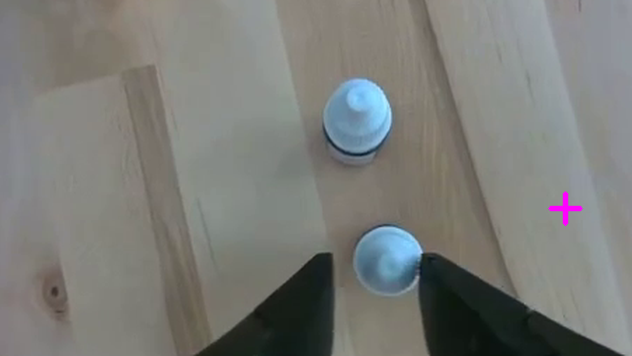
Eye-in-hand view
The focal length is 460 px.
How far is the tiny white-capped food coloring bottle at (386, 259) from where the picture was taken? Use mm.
roughly 119 millimetres
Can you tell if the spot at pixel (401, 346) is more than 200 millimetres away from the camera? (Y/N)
N
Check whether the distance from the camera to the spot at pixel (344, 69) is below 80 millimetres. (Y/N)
N
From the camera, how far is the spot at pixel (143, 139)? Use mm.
roughly 159 millimetres
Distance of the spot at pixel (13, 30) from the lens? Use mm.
roughly 166 millimetres
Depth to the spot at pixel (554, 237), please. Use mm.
roughly 146 millimetres
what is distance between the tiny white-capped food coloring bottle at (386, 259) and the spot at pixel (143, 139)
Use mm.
roughly 93 millimetres
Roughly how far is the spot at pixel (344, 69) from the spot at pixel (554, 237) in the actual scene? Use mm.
roughly 90 millimetres
